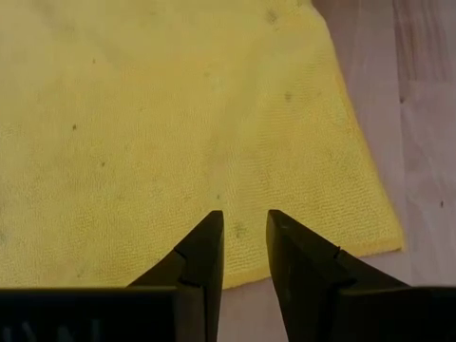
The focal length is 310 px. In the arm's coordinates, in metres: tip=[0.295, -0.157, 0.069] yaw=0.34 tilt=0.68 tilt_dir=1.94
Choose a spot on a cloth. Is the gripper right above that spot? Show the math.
Cloth: at (120, 115)
Going straight down, the gripper lands at: (236, 247)
Offset right in the image ~ -0.076 m
Offset up in the image ~ 0.088 m
Image right, in the arm's axes = (cos(yaw), sin(yaw)) = (cos(0.34), sin(0.34)) = (0.943, 0.333)
Image up, in the arm's axes = (-sin(yaw), cos(yaw)) = (-0.333, 0.943)
Move = offset right * image right + offset up * image up = -0.076 * (0.943, 0.333) + 0.088 * (-0.333, 0.943) = (-0.101, 0.058) m
Goal = tip + move = (0.295, -0.157) + (-0.101, 0.058) = (0.194, -0.099) m
Length of the move = sqrt((-0.101)**2 + 0.058**2) = 0.116 m
Lined up (within 0.02 m)? 0.116 >= 0.02, so no
